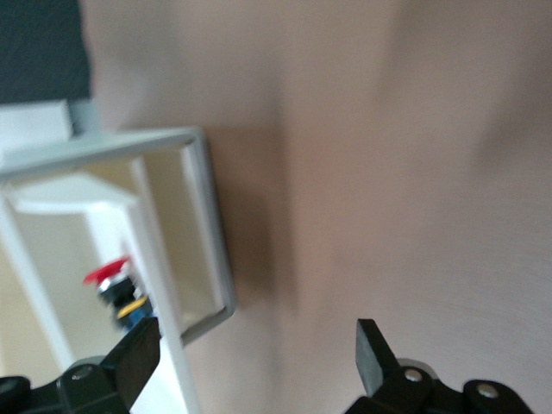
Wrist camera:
How far off is the spot at pixel (435, 71) from whoever took this picture? Use cm. A rough figure will do. Don't use digits.
twenty centimetres
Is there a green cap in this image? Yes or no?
no
Work out how far the spot at pixel (358, 304) is from the camera's viewpoint. Use cm. A rough figure will do. Don't use digits.
thirty-one centimetres
Where in the image can you see a button?
(113, 285)
